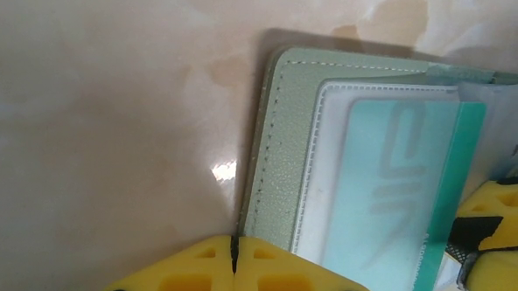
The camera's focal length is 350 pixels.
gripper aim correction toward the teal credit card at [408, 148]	5.2cm to the right / 2.1cm up
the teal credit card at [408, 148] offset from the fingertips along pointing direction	2.1cm
